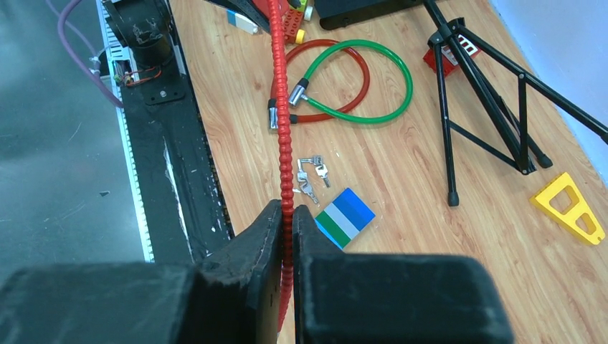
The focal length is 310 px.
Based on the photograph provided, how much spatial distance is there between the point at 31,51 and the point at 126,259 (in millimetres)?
427

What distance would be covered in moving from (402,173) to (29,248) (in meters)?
0.609

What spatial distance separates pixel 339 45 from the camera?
60.6 centimetres

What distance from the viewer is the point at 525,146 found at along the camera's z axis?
499 mm

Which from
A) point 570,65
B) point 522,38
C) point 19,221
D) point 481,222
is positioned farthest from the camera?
point 522,38

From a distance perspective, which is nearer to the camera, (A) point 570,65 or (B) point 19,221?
(B) point 19,221

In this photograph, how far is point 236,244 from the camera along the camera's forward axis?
0.284 feet

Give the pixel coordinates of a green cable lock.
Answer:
(359,86)

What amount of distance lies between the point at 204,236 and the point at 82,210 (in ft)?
0.643

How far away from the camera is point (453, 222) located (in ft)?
1.776

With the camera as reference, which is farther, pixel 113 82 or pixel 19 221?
pixel 113 82

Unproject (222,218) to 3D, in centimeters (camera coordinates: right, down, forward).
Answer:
(-12.7, 7.8, 50.0)

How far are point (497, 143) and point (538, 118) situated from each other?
0.413 ft

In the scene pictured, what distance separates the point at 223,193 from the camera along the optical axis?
513 millimetres

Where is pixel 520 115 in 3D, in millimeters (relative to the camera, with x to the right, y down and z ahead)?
(354, -88, 490)

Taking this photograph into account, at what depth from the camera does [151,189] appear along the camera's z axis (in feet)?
1.635

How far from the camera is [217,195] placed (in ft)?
1.676

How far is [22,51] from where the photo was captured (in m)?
0.554
